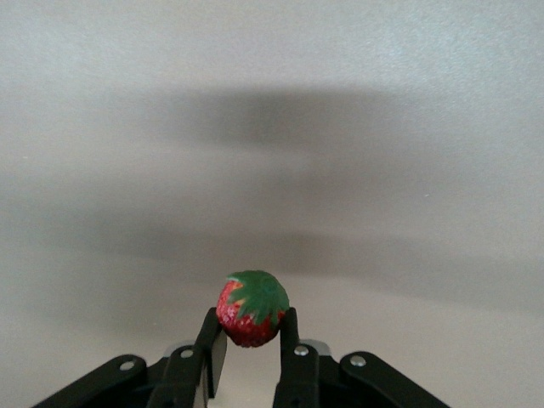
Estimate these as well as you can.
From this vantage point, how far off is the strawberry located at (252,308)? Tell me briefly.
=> From the lens, the strawberry located at (252,308) is about 0.137 metres away.
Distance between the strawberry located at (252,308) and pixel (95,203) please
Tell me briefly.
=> From the strawberry located at (252,308) to pixel (95,203) it is 0.184 metres.
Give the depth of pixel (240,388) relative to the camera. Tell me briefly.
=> The distance from the camera to pixel (240,388) is 0.289 metres.
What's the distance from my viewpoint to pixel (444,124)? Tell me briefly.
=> The distance between the lens and pixel (444,124) is 0.184 metres.
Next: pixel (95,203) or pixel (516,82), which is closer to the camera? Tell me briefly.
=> Between pixel (95,203) and pixel (516,82), the one that comes first in depth is pixel (516,82).
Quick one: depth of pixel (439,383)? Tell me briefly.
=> Measured from the camera, pixel (439,383) is 0.242 metres away.
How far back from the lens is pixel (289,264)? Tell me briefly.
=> The camera is separated from pixel (289,264) by 0.236 metres.
